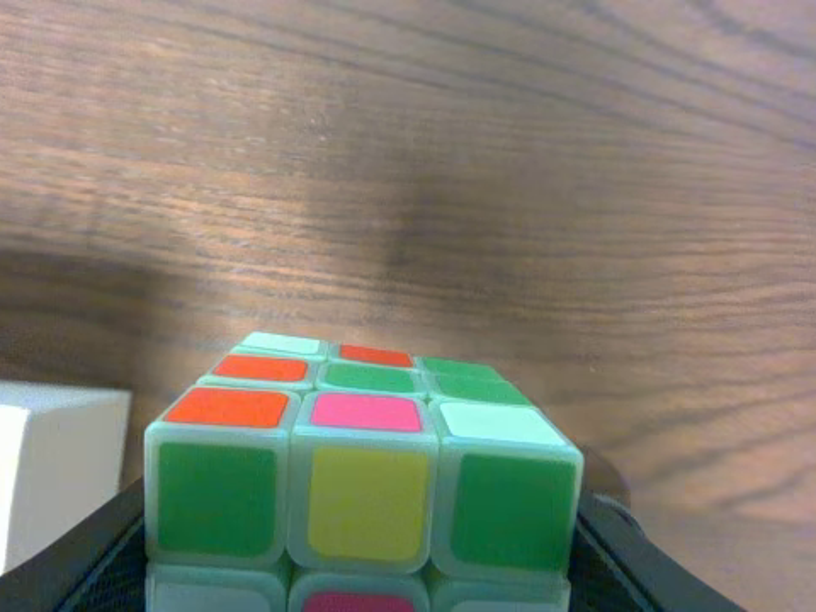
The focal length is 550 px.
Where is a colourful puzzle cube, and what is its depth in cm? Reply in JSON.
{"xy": [364, 439], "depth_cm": 6.8}
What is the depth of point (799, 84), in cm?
29.8
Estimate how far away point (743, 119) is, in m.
0.292
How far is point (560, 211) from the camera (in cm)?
27.3
